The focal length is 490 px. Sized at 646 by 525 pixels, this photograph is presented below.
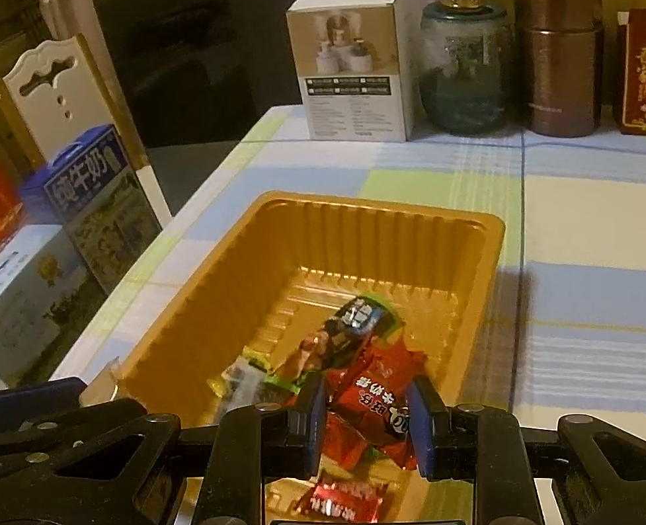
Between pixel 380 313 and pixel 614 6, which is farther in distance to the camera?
pixel 614 6

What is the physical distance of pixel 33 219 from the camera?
2.657 ft

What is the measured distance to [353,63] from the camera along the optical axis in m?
0.551

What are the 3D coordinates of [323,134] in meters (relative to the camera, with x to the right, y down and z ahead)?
(-0.001, -0.167, 0.635)

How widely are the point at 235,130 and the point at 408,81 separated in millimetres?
431

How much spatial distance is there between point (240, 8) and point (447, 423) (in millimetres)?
835

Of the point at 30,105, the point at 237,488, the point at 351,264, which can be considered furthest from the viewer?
the point at 30,105

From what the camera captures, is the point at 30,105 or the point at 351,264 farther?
the point at 30,105

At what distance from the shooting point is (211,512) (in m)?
0.062

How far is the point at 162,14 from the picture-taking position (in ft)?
2.571

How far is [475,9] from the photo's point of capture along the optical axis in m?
0.507

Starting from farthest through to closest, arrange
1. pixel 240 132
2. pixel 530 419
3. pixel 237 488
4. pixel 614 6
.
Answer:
pixel 240 132 → pixel 614 6 → pixel 530 419 → pixel 237 488

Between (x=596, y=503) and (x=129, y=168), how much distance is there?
1.019m

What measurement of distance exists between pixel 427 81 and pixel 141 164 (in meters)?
0.716

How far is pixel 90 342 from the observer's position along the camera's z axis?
0.429 meters

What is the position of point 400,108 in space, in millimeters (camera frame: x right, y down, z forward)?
(91, -186, 572)

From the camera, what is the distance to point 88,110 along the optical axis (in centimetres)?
133.0

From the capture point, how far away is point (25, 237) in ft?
2.586

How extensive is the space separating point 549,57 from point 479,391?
0.407m

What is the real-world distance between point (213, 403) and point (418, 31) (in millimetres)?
483

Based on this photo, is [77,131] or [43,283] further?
[77,131]

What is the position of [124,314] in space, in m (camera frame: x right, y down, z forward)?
(-0.192, 0.049, 0.450)

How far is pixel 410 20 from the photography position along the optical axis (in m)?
0.540
